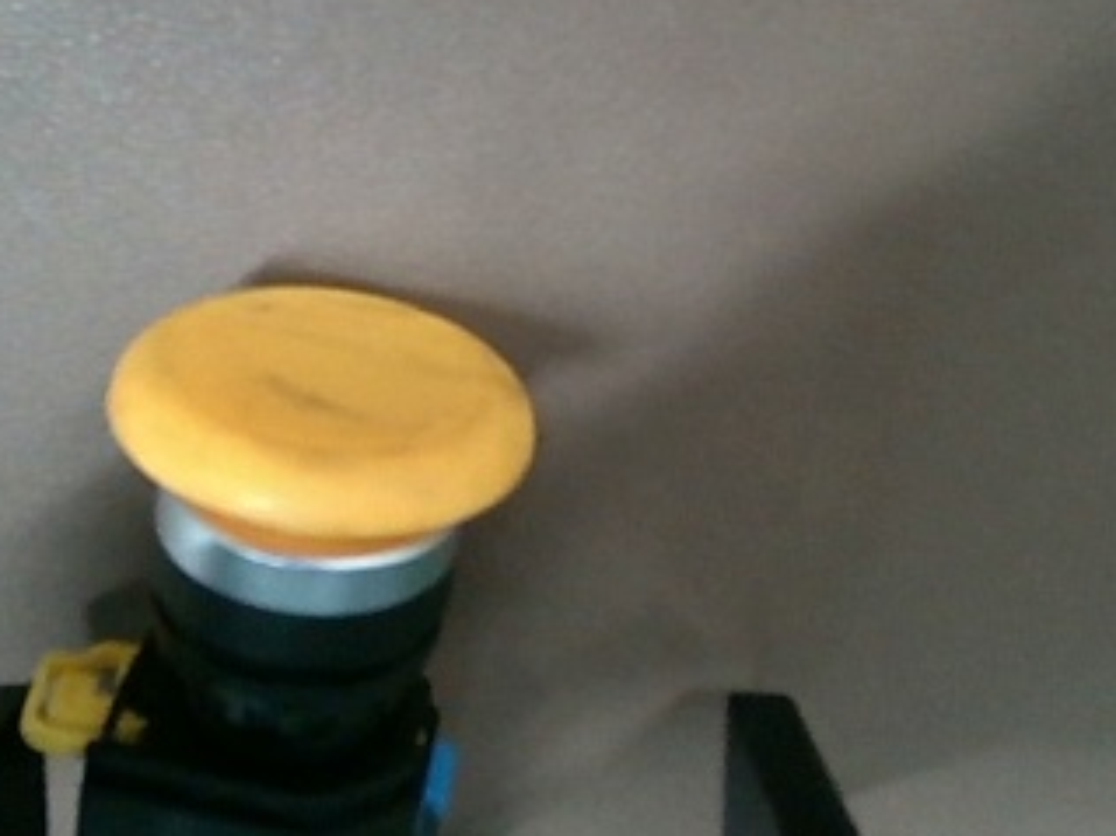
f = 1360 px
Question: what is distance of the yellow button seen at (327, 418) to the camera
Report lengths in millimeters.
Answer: I'd say 122 millimeters.

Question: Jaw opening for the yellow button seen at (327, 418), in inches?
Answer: Probably around 1.5 inches.

